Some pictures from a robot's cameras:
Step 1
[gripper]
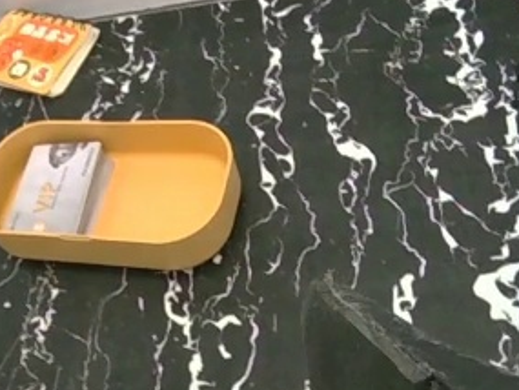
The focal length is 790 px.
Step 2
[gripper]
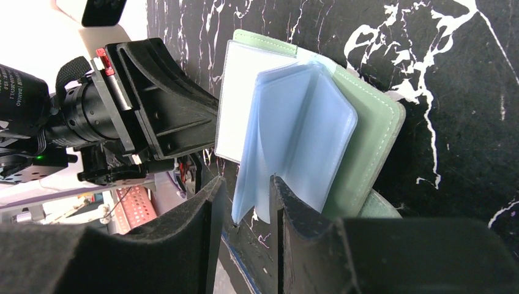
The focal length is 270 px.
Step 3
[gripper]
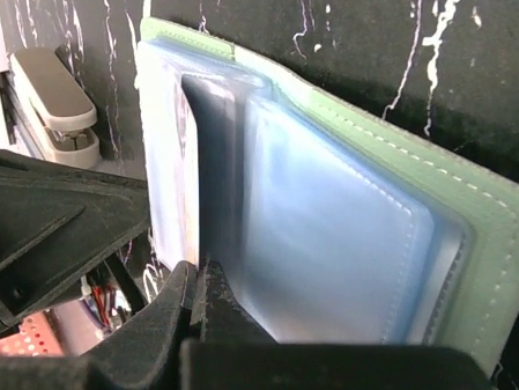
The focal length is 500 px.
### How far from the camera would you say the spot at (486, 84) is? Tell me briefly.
I'd say 9 cm.

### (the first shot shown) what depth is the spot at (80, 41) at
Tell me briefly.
About 68 cm.

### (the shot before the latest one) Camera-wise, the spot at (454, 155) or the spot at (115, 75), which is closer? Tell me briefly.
The spot at (454, 155) is nearer the lens.

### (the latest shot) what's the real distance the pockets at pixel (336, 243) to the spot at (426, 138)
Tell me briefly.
About 3 cm.

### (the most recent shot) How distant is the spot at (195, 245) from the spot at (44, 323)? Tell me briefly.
Around 68 cm.

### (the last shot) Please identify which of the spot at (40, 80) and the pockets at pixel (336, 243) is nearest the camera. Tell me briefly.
The pockets at pixel (336, 243) is the nearer one.

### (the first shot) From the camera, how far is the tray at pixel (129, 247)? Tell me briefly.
Estimated at 51 cm.

